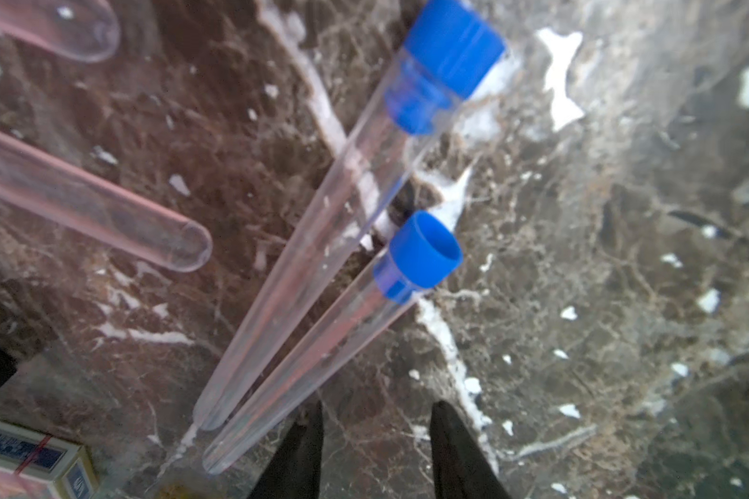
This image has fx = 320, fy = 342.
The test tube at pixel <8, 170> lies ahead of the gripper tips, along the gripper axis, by 2.2 cm.
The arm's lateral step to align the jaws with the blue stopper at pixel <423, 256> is 1.2 cm right.
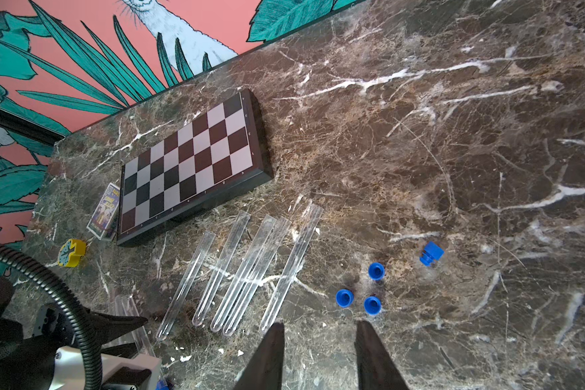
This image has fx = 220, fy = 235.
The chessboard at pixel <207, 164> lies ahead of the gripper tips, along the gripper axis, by 25.7 cm.
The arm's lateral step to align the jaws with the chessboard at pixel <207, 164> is 16.4 cm left.
